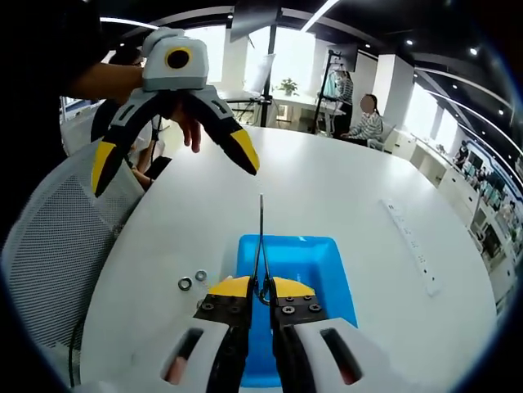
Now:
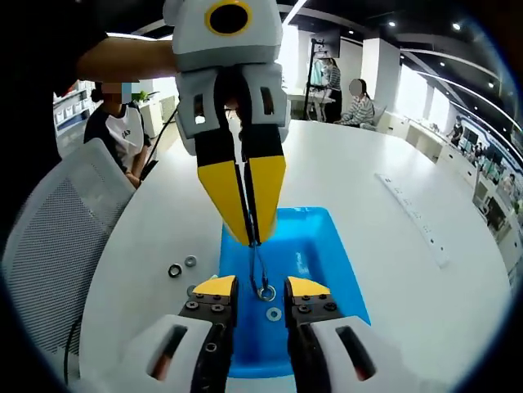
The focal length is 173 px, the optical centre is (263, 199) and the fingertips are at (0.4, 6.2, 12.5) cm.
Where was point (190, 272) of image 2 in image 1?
[200, 286]
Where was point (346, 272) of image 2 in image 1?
[343, 293]
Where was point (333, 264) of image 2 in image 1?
[333, 287]
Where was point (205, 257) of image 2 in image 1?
[216, 272]
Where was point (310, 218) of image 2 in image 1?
[316, 246]
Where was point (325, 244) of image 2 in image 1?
[328, 269]
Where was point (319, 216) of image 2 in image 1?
[325, 245]
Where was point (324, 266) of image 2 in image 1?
[325, 288]
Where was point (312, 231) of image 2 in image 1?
[317, 257]
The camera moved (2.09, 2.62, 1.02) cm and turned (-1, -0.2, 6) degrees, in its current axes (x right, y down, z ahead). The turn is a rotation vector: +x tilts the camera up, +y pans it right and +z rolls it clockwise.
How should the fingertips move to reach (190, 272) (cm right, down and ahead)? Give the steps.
In image 1: (200, 286)
Lens distortion: too large to triangulate
Depth: about 18.3 cm
Right of the camera: about -8.8 cm
Down from the camera: about 8.8 cm
From the fingertips = (right, down, depth) - fingertips = (-8.8, 8.8, 18.3) - (0.4, 6.2, 12.5) = (-9.2, 2.6, 5.8) cm
Would closing now pinch that exact spot? no
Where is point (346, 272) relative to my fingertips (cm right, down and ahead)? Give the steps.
In image 1: (343, 293)
Lens distortion: too large to triangulate
Depth: about 14.2 cm
Right of the camera: about 8.0 cm
Down from the camera: about 7.0 cm
From the fingertips = (right, down, depth) - fingertips = (8.0, 7.0, 14.2) - (0.4, 6.2, 12.5) = (7.6, 0.8, 1.7) cm
Would closing now pinch that exact spot? no
